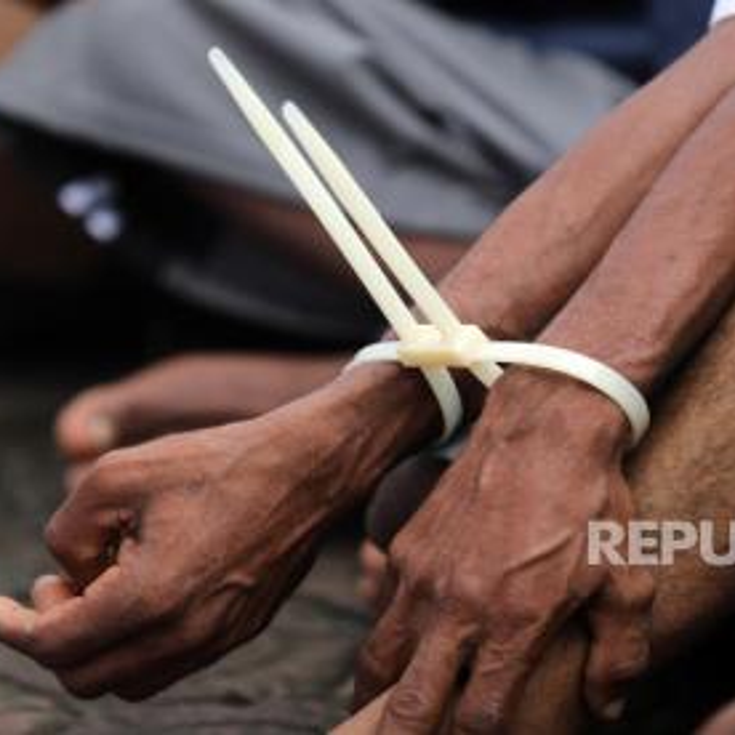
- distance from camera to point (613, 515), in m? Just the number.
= 1.307
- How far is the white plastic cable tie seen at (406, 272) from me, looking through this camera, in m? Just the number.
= 1.343
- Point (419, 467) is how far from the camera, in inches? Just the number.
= 55.5
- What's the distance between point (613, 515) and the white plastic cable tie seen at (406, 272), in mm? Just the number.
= 134
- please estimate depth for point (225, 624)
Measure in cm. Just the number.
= 134.5
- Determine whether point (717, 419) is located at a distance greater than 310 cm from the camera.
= Nope
